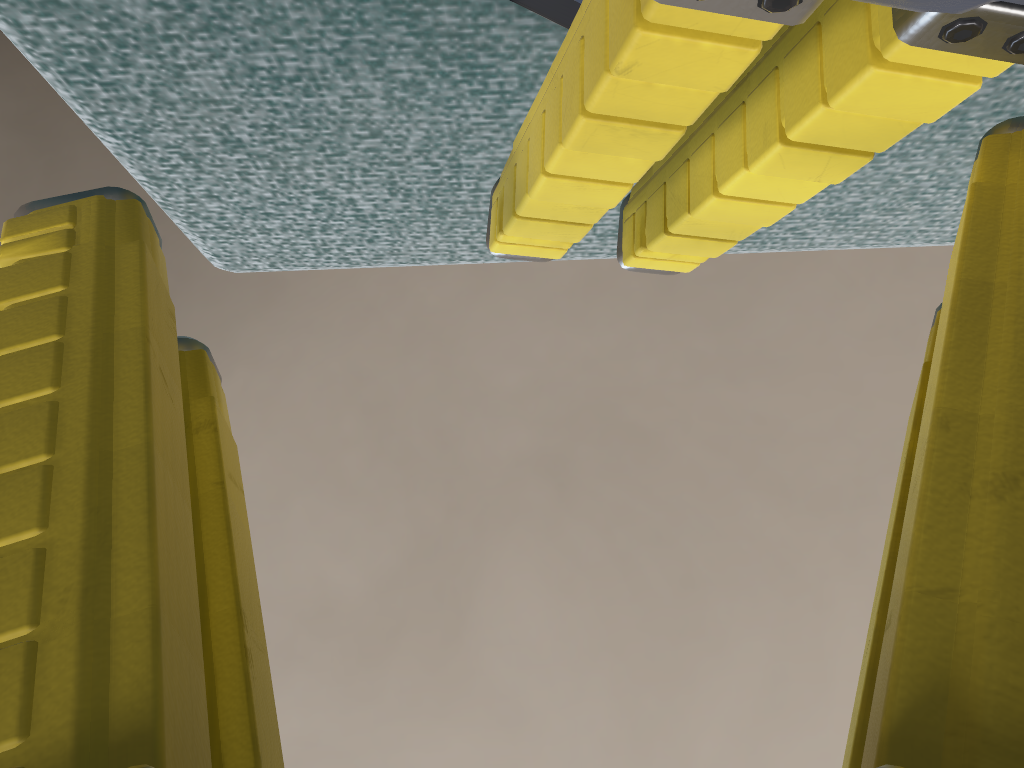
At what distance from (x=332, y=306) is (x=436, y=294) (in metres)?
0.127

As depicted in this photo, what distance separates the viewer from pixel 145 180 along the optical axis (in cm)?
45.8

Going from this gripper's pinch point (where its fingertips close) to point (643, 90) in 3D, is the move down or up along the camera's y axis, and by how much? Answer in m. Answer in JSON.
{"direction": "up", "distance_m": 0.019}

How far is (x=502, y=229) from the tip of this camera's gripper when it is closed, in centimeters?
3.5

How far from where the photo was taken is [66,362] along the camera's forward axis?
10.3cm

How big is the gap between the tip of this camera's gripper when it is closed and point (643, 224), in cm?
4.5

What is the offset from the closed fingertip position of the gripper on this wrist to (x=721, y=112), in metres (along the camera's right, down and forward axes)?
(0.029, -0.027, 0.004)

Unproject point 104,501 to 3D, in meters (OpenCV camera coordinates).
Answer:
(-0.040, 0.011, 0.086)

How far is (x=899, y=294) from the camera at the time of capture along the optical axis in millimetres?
1013

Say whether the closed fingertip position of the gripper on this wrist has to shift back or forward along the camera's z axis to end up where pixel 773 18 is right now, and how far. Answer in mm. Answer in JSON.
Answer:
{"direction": "back", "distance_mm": 50}

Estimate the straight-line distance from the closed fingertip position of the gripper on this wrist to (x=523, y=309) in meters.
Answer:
0.900

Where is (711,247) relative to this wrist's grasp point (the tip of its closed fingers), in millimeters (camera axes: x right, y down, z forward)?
(34, -9, 31)

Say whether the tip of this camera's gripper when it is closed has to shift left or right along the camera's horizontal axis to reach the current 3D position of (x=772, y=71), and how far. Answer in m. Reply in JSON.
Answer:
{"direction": "right", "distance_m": 0.032}

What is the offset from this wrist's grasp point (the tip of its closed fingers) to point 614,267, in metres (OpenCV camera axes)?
(0.116, -0.120, 0.906)

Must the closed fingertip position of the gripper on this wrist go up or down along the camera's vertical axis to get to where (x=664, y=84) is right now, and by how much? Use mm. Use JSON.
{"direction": "up", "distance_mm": 20}

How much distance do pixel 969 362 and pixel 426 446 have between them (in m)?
0.925

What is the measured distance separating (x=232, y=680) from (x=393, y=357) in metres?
0.941

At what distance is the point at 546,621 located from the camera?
92.8 cm

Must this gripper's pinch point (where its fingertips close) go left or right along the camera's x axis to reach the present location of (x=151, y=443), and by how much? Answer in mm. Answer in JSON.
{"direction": "left", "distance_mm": 44}

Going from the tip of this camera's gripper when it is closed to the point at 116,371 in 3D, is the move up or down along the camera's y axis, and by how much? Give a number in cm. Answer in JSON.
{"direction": "down", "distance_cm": 1.7}
